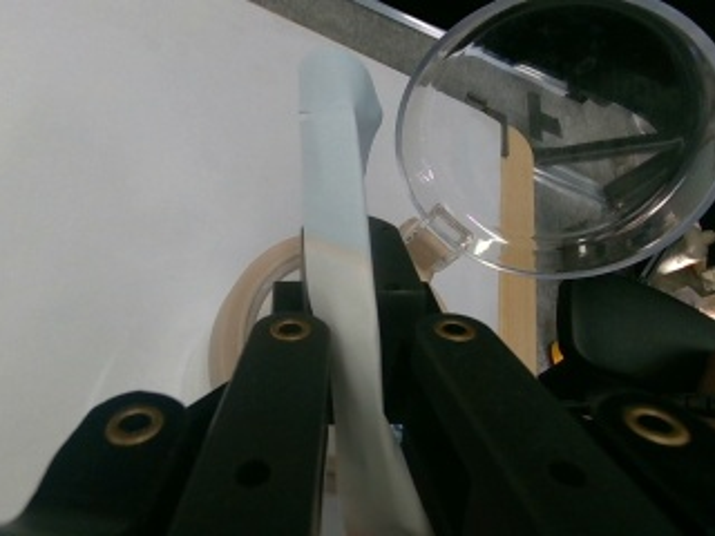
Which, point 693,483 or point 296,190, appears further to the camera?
point 296,190

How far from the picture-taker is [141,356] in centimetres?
20.4

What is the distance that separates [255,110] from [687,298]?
1.459 metres

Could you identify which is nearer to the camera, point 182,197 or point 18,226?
point 18,226

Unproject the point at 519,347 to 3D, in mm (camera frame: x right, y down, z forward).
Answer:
(99, 49, 310)

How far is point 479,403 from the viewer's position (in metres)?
0.064

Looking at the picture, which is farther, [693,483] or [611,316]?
[611,316]

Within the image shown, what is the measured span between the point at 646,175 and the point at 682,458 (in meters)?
0.101

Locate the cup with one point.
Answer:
(573, 128)

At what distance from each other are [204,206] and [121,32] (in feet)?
0.389

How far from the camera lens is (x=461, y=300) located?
29.7cm

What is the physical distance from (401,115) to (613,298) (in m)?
0.330

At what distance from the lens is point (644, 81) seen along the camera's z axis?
0.127 meters

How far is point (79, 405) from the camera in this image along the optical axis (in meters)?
0.186

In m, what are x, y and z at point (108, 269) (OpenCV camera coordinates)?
(-0.114, 0.000, 0.211)

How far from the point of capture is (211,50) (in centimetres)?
28.7

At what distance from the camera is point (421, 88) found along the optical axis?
0.443ft

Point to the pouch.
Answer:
[338,257]

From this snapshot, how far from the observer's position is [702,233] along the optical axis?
1.283 metres
